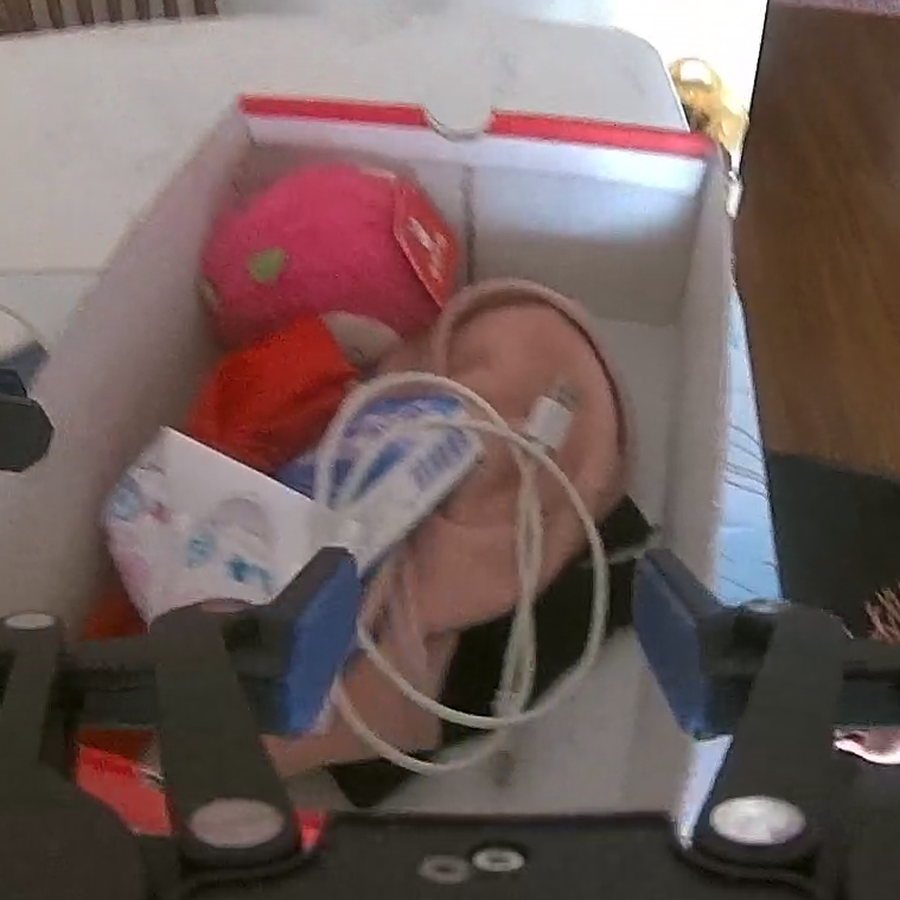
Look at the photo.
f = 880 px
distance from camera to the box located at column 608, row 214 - 0.373m.
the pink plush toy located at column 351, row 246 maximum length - 0.106m.
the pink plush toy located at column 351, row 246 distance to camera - 0.332m.
